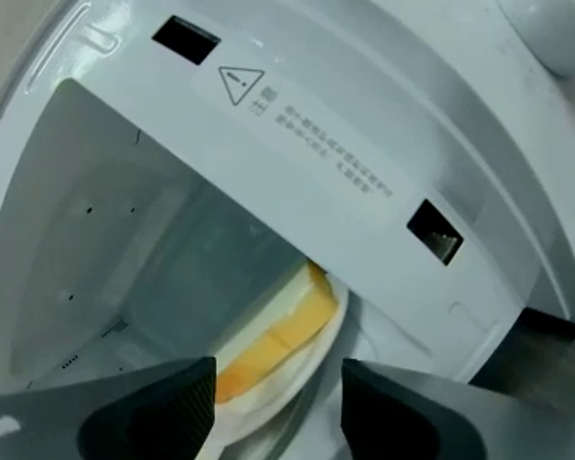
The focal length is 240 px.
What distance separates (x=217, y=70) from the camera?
0.064 metres

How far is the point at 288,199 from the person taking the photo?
7.0cm

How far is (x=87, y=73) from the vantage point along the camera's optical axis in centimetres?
6.1

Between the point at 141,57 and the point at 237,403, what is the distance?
0.173 m

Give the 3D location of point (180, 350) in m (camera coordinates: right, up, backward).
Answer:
(-0.164, -0.185, -0.323)

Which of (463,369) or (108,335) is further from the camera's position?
(108,335)

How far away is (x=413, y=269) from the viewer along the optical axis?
0.241 feet

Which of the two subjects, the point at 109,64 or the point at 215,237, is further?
the point at 215,237

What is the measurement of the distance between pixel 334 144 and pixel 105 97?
7.8 centimetres

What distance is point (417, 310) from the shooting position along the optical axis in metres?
0.075

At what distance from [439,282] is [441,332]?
0.069ft

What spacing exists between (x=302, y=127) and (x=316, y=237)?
0.033 m

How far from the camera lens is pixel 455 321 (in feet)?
0.251

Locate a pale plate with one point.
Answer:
(272, 395)

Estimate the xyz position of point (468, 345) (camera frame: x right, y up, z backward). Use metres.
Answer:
(0.074, -0.045, -0.078)

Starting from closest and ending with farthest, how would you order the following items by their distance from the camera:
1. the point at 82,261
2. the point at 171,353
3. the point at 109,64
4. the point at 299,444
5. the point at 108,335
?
the point at 109,64
the point at 299,444
the point at 82,261
the point at 108,335
the point at 171,353

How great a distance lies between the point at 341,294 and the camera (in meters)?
0.121

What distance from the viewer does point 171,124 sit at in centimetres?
6.6
